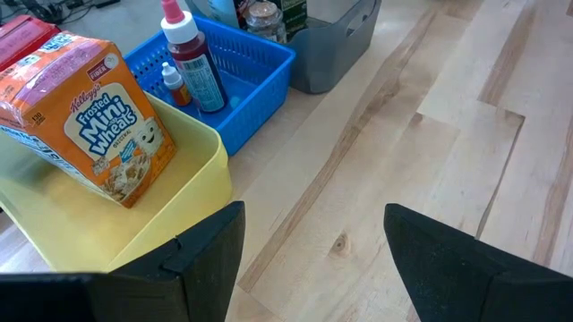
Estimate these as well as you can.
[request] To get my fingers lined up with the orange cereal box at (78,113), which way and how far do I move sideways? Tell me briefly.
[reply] 14.5 centimeters left, more or less.
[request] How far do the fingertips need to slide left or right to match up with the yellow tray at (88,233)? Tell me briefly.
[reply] Looks like 18.3 centimeters left.
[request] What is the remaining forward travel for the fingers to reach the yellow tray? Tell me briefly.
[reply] Estimated 11.4 centimeters.
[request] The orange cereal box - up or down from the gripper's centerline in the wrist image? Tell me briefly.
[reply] Direction: up.
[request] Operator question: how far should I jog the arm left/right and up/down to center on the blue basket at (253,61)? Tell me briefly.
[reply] The move is 4.7 centimeters left and 5.3 centimeters up.
